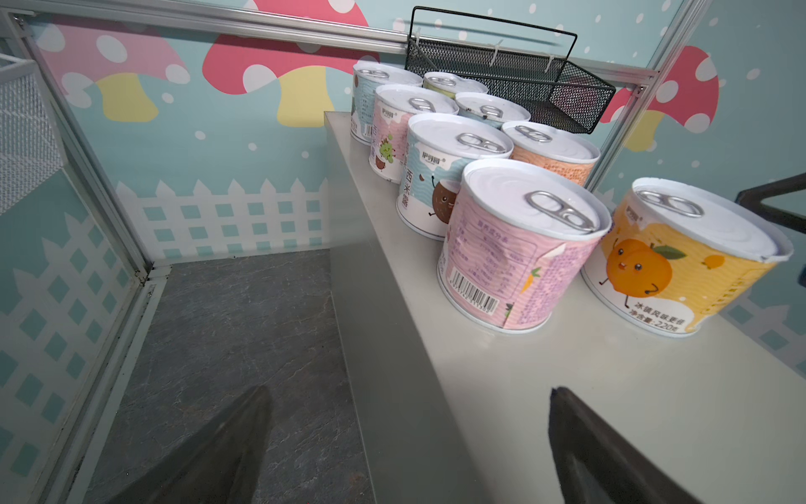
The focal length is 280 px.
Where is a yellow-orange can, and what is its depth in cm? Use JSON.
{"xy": [684, 250], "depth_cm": 14.4}
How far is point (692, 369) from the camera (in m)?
0.155
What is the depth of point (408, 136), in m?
0.190
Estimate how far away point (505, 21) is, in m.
0.537
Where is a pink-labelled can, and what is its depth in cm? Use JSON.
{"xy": [527, 226], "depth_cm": 11.7}
